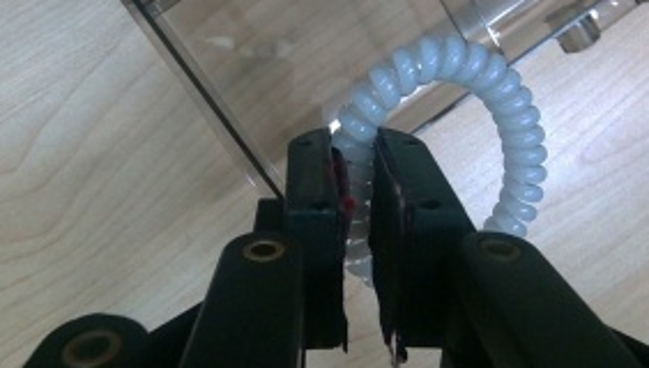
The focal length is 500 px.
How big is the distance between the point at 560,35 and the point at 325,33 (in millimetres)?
76

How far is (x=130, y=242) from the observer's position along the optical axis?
0.178 m

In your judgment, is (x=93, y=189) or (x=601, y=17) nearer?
(x=601, y=17)

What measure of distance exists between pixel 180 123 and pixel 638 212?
0.571ft

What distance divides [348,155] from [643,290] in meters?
0.160

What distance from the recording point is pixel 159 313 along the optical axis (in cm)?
18.1

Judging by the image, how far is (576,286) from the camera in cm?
19.4

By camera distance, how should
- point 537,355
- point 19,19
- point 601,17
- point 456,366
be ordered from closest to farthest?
point 537,355
point 456,366
point 601,17
point 19,19

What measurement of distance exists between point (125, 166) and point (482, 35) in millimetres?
137

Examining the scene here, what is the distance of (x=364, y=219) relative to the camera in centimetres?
10.5

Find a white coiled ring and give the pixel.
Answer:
[495, 106]

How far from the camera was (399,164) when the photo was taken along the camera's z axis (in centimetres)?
9.0

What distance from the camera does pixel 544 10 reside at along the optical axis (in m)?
0.182

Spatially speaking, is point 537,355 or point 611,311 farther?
point 611,311

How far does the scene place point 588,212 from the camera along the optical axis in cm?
19.1

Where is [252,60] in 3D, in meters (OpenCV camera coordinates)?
(-0.026, -0.044, 0.175)

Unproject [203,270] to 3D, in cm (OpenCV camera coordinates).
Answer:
(-4.4, 3.1, 18.1)

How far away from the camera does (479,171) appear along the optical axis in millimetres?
186
